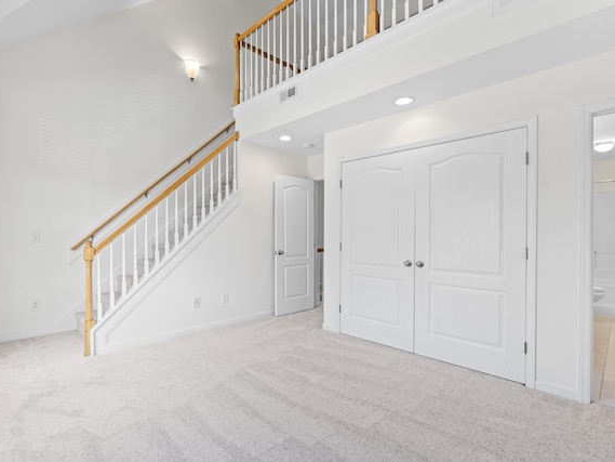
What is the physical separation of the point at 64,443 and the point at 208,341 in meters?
1.78

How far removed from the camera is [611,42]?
2.18 meters

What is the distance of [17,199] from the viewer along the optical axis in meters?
3.57

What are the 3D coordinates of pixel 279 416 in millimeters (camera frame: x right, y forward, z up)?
(-180, 2137, -1166)

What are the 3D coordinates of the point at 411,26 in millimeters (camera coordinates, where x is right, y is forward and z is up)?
(777, 2583, 1536)

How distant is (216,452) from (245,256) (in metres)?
2.78

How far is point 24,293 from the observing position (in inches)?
142

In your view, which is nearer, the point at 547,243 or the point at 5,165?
the point at 547,243

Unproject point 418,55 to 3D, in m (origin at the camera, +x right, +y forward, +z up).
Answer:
(0.82, 2.56, 1.30)

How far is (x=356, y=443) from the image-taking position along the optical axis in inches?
74.5

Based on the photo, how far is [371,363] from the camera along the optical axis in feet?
10.0

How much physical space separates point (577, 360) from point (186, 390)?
2772 mm

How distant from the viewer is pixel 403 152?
337 cm

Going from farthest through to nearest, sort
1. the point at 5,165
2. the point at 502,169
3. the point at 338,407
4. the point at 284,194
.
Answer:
the point at 284,194
the point at 5,165
the point at 502,169
the point at 338,407

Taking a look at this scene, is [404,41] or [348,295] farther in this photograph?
[348,295]

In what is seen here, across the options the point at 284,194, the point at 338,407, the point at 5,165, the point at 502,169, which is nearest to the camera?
the point at 338,407

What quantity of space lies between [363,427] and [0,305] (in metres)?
3.88

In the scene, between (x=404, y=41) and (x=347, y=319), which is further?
(x=347, y=319)

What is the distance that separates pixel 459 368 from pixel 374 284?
1.09m

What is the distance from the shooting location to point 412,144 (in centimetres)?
329

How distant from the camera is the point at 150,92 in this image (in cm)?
460

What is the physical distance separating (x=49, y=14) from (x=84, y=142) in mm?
1319

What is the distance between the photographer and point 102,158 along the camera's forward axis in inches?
164
